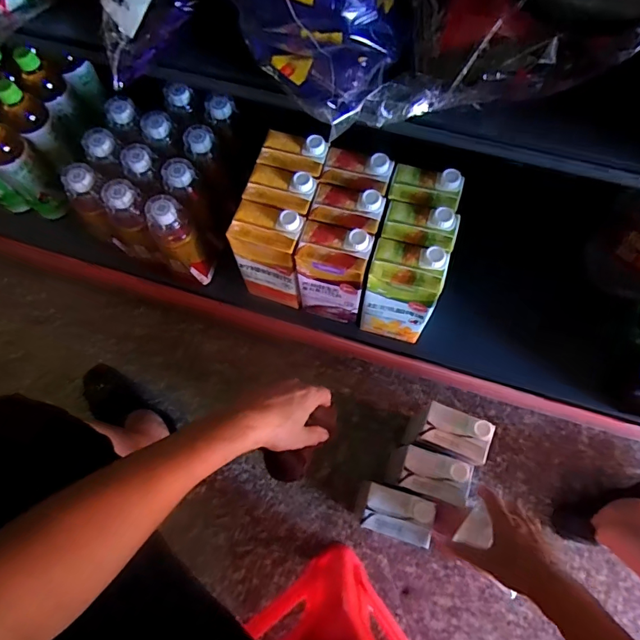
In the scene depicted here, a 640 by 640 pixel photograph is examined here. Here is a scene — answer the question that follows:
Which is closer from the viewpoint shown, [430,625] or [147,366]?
[430,625]

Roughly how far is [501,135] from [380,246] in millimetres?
215

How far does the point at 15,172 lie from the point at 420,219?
68.9 cm

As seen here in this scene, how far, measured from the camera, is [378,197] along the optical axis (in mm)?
590

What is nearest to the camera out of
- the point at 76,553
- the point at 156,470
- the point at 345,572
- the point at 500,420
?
the point at 76,553

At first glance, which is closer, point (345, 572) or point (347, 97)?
point (347, 97)

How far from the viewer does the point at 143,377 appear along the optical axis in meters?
0.863

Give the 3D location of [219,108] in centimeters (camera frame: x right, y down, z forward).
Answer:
(-15.9, -33.7, 70.9)

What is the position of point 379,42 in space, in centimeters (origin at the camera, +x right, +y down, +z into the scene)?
(4.3, -20.1, 32.4)

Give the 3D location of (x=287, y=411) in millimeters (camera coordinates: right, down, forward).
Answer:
(-31, 89, 431)

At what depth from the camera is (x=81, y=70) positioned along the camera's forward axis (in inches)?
33.66

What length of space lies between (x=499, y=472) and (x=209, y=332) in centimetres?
59.4

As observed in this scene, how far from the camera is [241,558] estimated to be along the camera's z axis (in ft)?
2.474

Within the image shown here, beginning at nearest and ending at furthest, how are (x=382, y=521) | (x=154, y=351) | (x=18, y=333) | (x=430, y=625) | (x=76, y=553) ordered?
(x=76, y=553) < (x=382, y=521) < (x=430, y=625) < (x=154, y=351) < (x=18, y=333)

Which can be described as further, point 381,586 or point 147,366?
point 147,366

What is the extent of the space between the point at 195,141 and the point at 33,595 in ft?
1.953

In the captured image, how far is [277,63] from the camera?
1.184 feet

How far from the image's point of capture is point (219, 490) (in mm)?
785

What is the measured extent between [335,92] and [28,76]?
731 mm

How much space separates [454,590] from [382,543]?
13.3 cm

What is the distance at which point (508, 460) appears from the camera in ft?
2.574

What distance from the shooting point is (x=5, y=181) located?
80.3 cm

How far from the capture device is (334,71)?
0.355 m
